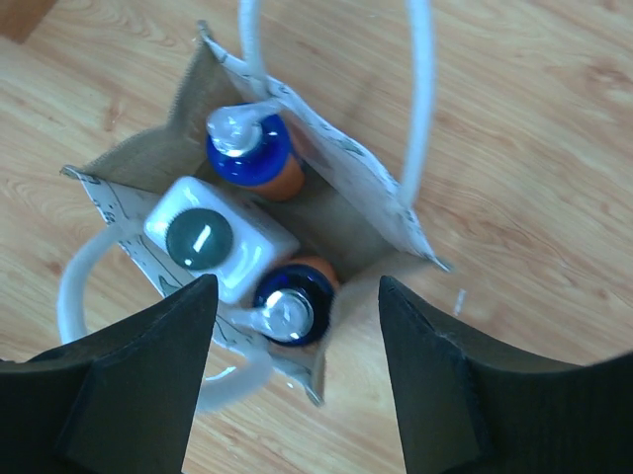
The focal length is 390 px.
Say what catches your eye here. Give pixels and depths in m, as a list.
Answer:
- dark cap [213, 242]: 0.211 m

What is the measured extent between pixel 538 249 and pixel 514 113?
0.14 m

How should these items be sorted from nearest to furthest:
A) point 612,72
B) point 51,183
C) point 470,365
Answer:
point 470,365
point 612,72
point 51,183

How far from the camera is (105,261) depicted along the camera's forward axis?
39.9cm

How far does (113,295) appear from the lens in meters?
0.40

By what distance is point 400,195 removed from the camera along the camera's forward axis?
228mm

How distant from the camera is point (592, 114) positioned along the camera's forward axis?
367 mm

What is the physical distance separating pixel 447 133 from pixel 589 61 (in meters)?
0.15

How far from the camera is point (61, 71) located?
1.324 ft

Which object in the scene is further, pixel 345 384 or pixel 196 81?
pixel 345 384

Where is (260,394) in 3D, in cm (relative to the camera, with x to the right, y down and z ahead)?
(-5.4, 16.3, 38.9)

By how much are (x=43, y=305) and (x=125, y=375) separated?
416 mm

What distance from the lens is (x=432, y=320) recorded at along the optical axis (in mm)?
97

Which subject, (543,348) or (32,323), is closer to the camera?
(543,348)

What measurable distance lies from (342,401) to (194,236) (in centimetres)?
25.8

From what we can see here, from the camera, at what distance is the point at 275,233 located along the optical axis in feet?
0.91

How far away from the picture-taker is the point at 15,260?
0.41 metres

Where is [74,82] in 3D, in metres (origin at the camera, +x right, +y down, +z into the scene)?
(-0.253, -0.161, 0.403)
